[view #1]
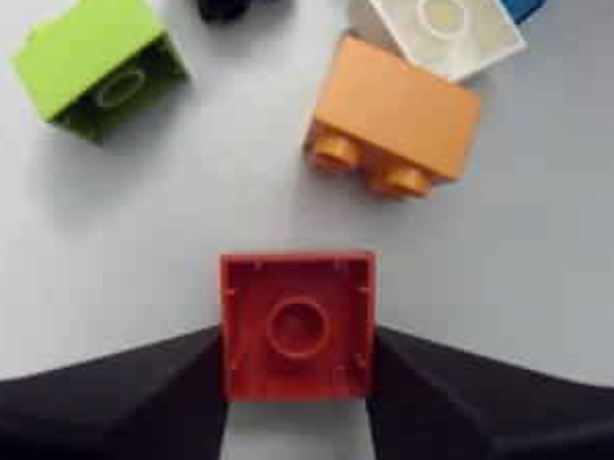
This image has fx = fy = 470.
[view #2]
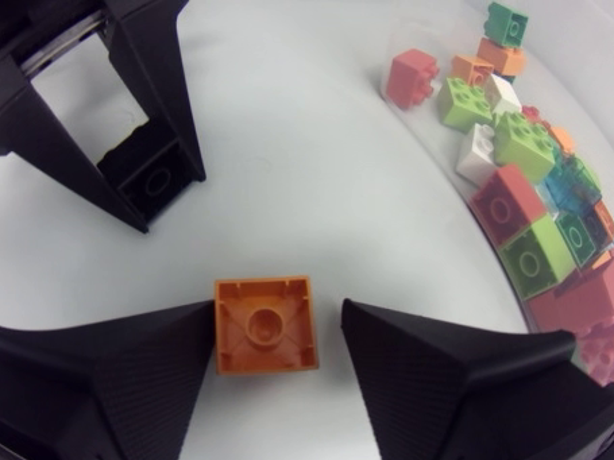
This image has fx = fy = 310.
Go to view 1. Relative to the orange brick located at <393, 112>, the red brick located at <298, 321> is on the left in the image.
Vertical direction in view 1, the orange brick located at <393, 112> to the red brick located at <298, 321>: down.
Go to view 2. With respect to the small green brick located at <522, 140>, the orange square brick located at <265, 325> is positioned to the left in the frame.
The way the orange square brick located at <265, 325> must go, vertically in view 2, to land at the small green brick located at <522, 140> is up.
